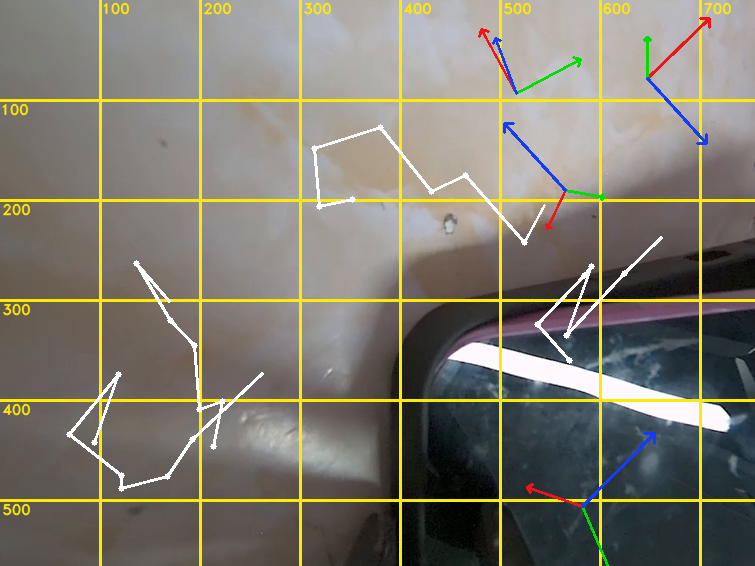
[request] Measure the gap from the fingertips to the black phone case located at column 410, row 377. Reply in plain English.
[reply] roughly 33 mm
